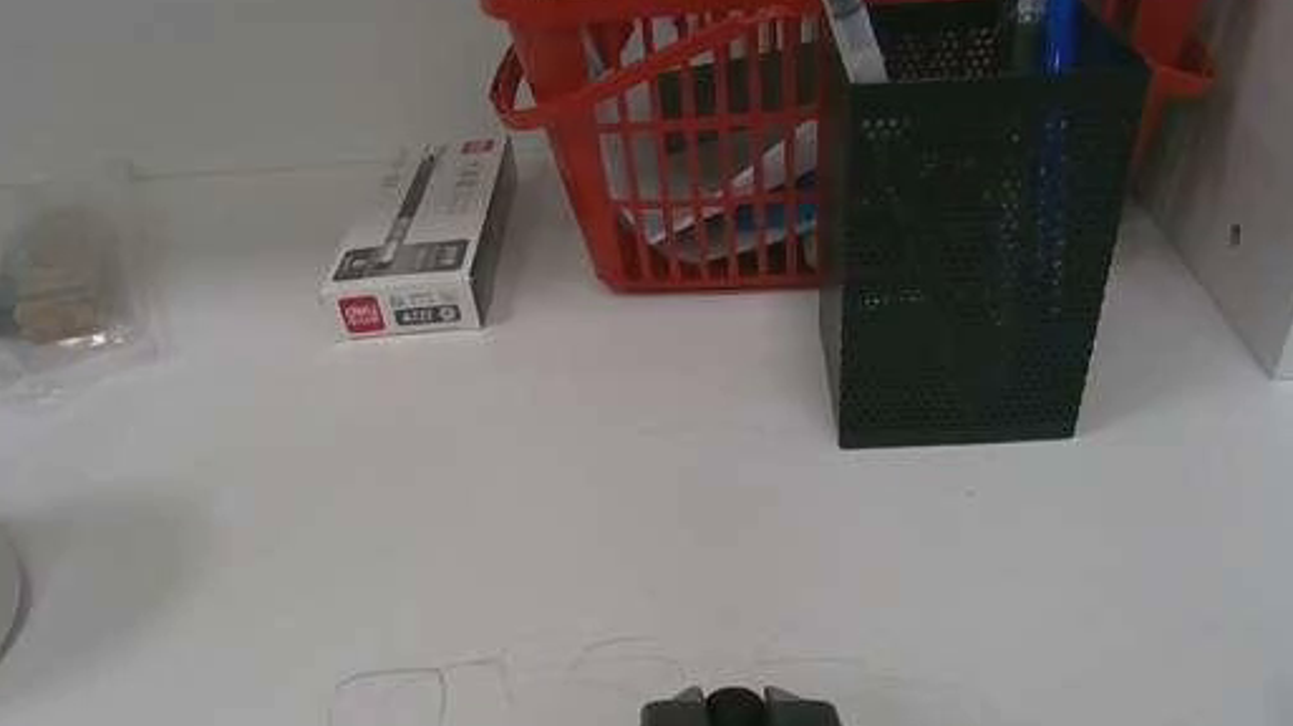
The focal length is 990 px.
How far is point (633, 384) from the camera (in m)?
0.340
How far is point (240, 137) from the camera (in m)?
0.517
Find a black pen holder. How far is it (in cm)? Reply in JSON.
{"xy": [976, 177], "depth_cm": 24.6}
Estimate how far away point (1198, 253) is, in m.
0.360
